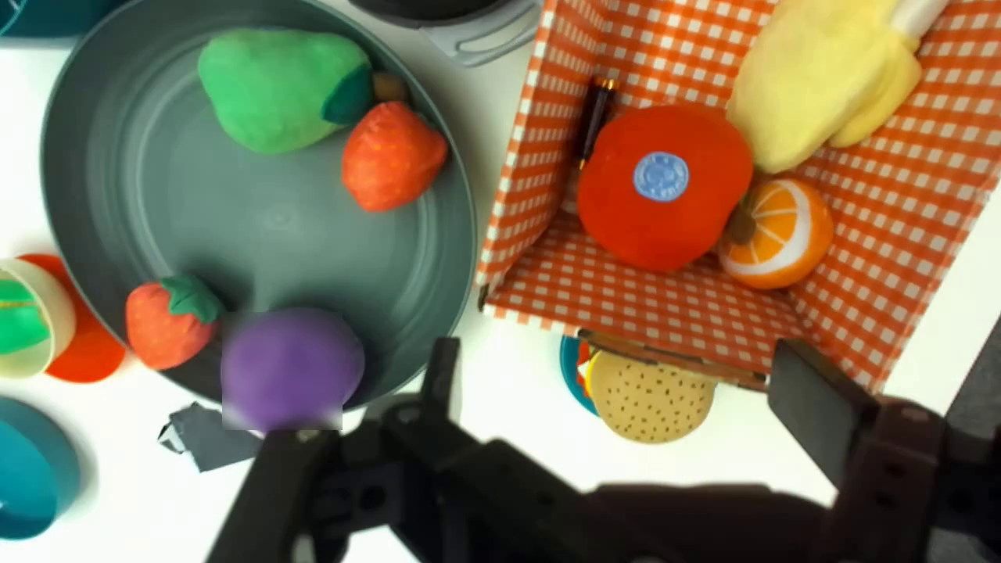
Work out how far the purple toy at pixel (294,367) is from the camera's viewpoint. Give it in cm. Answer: 31.7 centimeters
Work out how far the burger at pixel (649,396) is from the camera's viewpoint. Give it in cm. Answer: 29.6 centimeters
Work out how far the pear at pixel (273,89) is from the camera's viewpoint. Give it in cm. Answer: 27.0 centimeters
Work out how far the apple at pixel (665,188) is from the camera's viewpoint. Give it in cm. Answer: 25.6 centimeters
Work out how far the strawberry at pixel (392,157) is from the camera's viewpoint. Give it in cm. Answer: 28.1 centimeters
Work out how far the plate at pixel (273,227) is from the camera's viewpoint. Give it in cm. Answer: 35.5 centimeters
